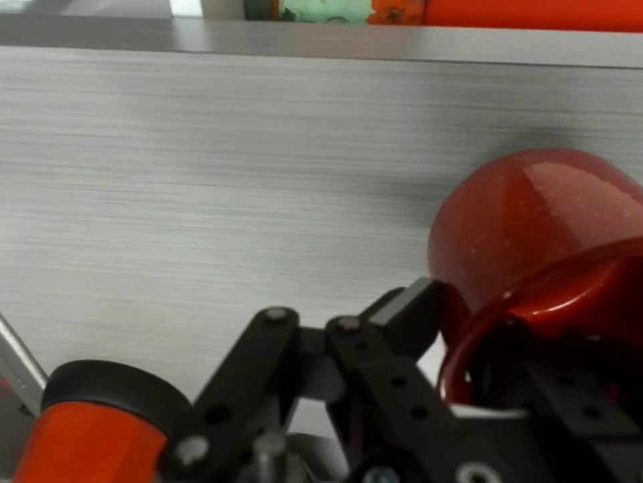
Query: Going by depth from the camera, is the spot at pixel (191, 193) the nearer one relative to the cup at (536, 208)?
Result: No
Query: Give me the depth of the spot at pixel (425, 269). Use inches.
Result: 10.9 inches from the camera.
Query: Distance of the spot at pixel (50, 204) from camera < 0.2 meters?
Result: No
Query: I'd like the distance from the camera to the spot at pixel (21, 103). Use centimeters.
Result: Approximately 23.1 centimeters.
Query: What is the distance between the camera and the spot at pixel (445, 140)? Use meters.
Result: Roughly 0.217 meters from the viewpoint.
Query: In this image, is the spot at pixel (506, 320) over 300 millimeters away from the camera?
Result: No
